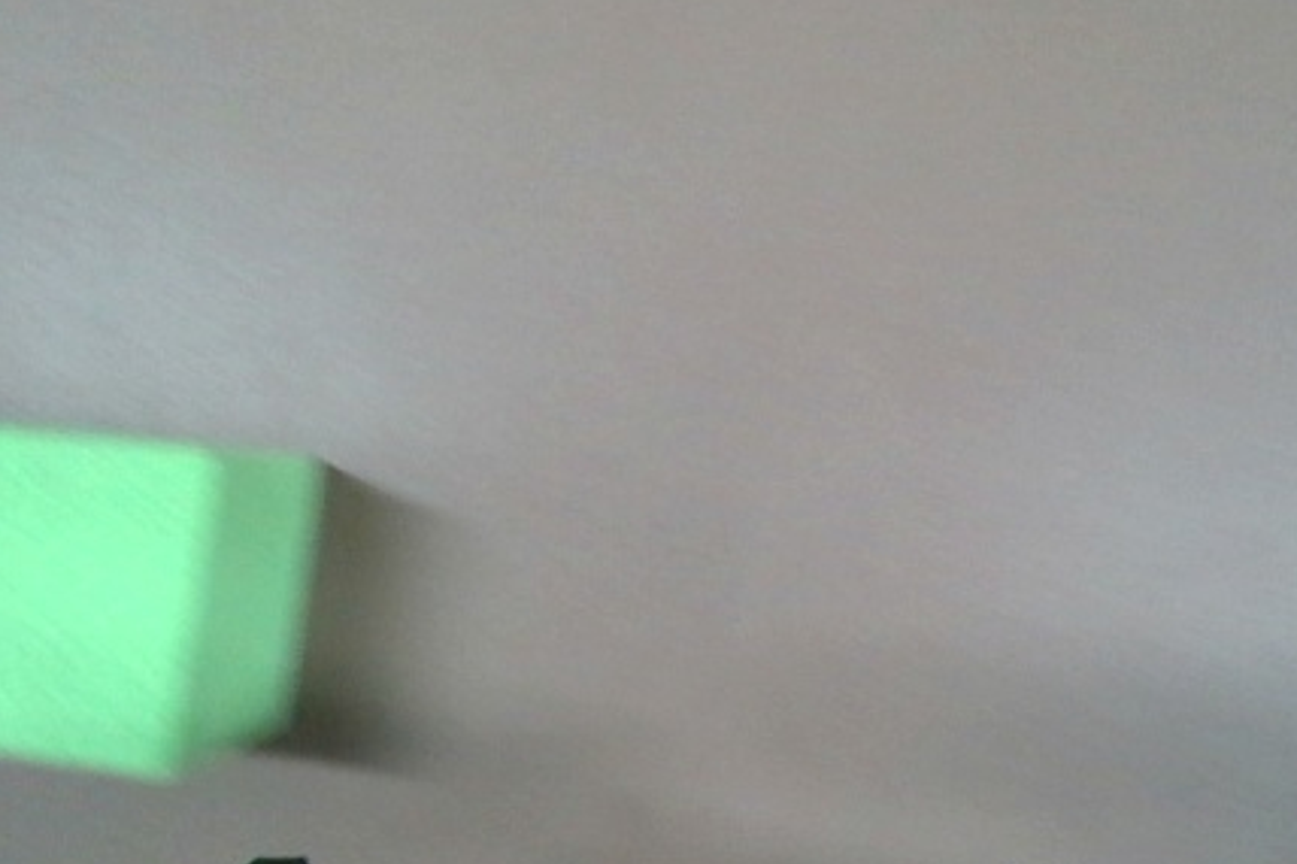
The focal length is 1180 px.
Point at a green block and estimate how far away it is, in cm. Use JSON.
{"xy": [68, 598], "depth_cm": 20.9}
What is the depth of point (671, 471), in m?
0.269
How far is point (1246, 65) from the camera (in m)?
0.276
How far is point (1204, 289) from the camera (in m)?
0.274
